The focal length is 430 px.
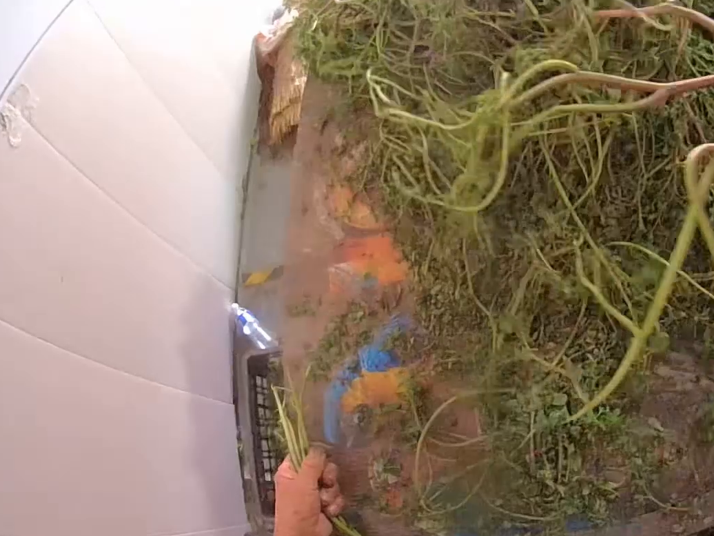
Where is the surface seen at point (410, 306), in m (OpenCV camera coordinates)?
(0.062, 0.045, 0.491)

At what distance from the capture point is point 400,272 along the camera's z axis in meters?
0.515

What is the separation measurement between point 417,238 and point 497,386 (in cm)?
20.2

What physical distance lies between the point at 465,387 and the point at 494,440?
0.067 m

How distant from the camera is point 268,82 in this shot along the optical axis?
1934 millimetres

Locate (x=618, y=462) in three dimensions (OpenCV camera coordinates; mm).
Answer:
(258, 211, 346)

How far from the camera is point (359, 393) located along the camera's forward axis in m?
0.471

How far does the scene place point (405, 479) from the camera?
1.363 feet

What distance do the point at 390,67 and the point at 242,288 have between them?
1.124m

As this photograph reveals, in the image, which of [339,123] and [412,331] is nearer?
[412,331]

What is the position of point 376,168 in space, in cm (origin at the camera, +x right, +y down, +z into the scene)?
(2.5, -13.9, 58.6)

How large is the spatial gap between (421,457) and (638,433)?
0.769ft

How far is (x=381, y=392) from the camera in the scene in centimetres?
46.2

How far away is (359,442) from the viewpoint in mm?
451

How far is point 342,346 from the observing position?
0.499 m

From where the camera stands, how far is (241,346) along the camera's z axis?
56.18 inches

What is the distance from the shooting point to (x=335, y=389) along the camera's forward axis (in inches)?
18.90

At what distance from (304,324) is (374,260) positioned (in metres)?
0.121

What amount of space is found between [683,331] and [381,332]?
349 millimetres
